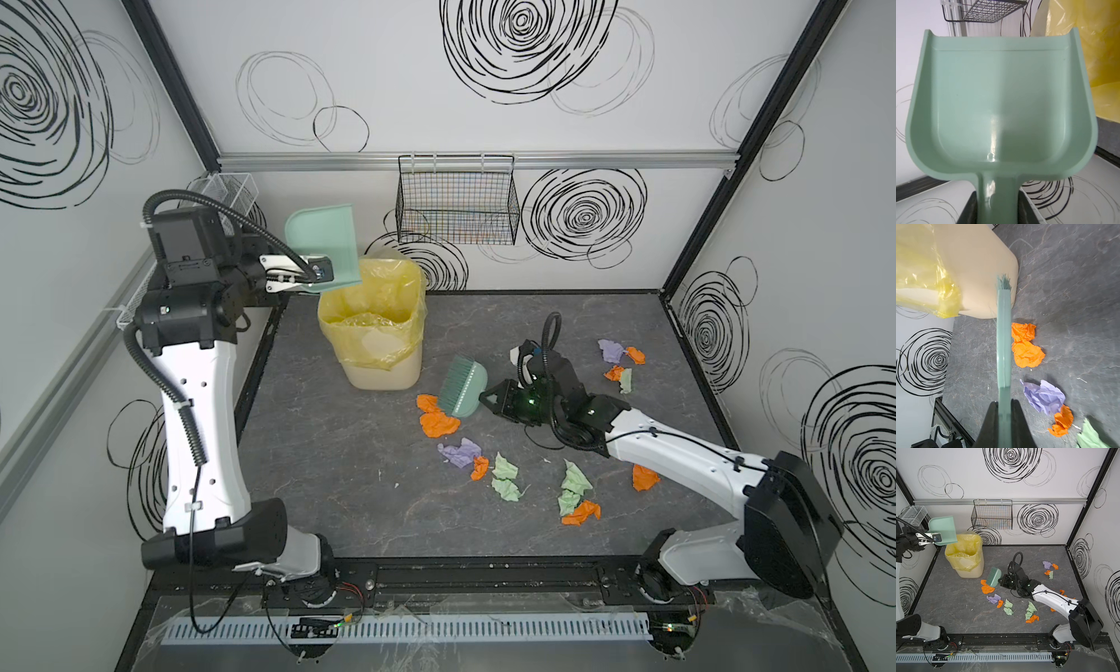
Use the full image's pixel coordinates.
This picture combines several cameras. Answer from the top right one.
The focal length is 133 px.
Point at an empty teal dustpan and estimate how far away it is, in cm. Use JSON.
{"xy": [1000, 103], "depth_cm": 12.8}
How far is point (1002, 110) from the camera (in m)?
0.127
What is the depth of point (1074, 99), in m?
0.116
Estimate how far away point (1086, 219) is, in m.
0.347
